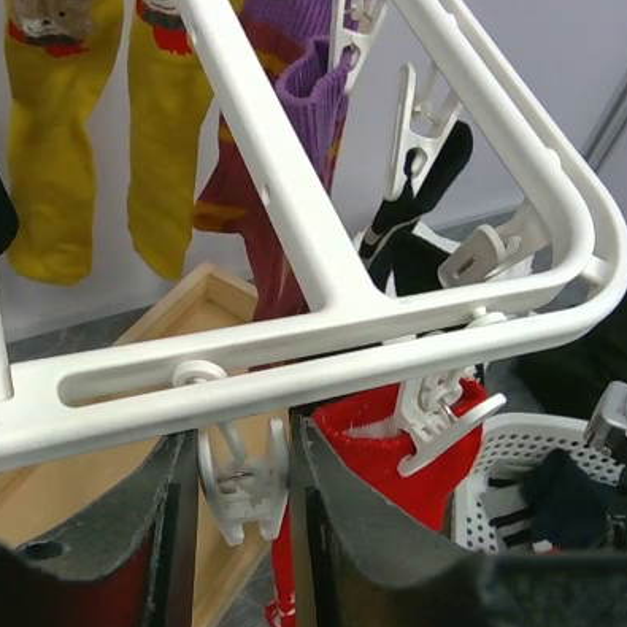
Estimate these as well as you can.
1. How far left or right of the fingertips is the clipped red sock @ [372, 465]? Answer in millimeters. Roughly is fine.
41 right
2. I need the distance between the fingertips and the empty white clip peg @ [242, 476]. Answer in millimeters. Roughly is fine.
11
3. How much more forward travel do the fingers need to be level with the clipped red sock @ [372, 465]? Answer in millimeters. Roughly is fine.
20
